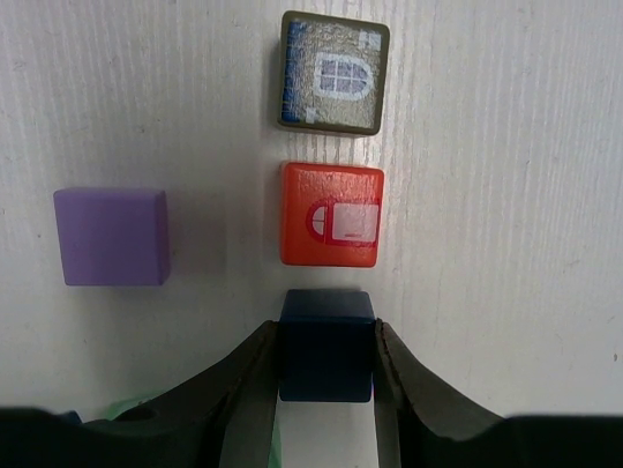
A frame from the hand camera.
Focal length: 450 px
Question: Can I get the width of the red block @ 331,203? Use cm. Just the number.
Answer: 2.9

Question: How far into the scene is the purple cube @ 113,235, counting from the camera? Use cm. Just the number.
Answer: 13.9

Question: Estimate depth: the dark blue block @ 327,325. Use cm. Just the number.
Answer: 13.9

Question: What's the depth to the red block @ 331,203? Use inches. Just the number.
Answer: 5.2

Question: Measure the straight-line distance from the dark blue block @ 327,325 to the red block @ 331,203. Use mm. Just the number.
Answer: 37

